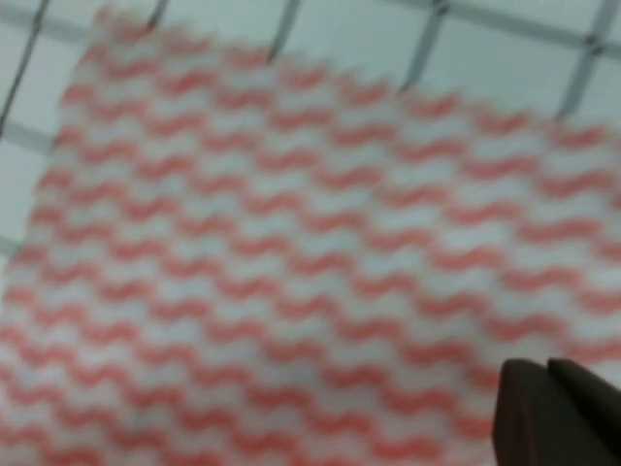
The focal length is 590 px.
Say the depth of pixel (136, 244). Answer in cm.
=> Around 19.7 centimetres
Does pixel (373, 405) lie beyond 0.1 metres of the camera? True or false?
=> True
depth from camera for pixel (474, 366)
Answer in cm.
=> Around 17.8 centimetres
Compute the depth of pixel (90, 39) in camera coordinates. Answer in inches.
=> Around 7.9 inches
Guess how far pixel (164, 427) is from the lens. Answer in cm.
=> Around 19.4 centimetres
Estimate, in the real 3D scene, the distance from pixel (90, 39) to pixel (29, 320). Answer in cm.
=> Around 9.8 centimetres
